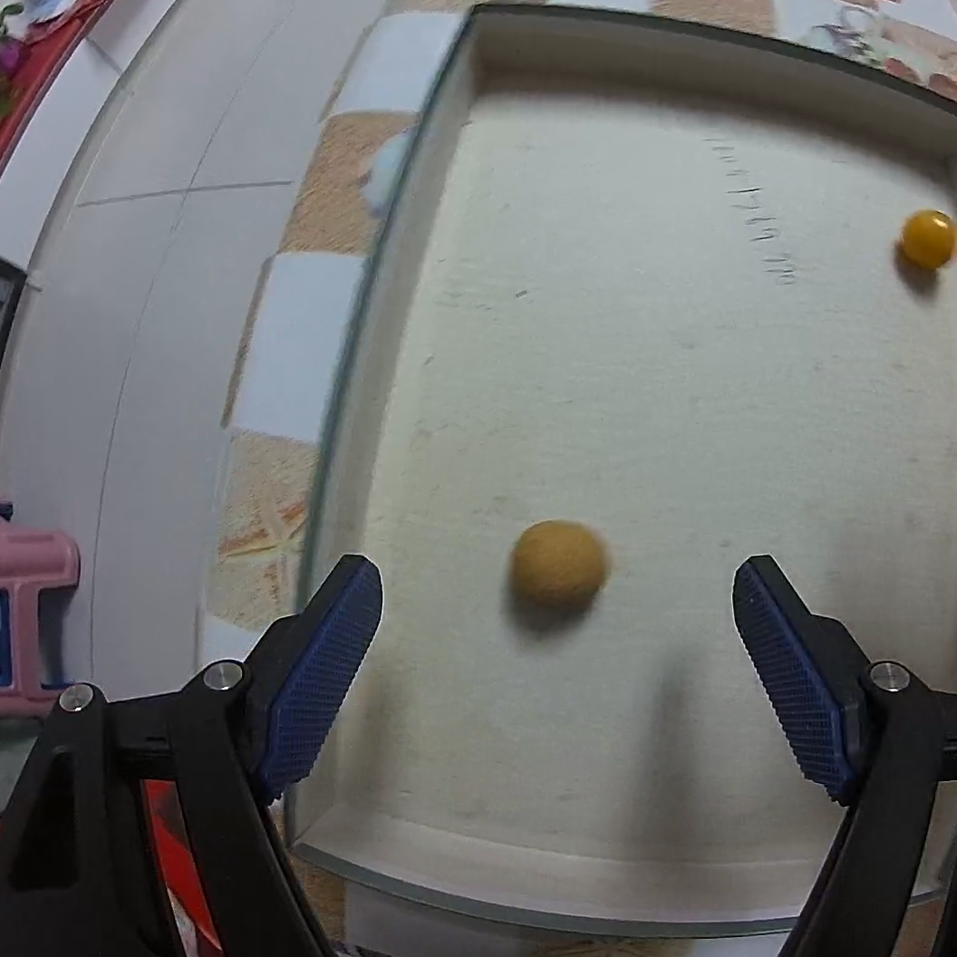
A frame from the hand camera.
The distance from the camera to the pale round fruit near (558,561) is 5.5 in.
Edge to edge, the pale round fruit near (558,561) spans 1.0 in.
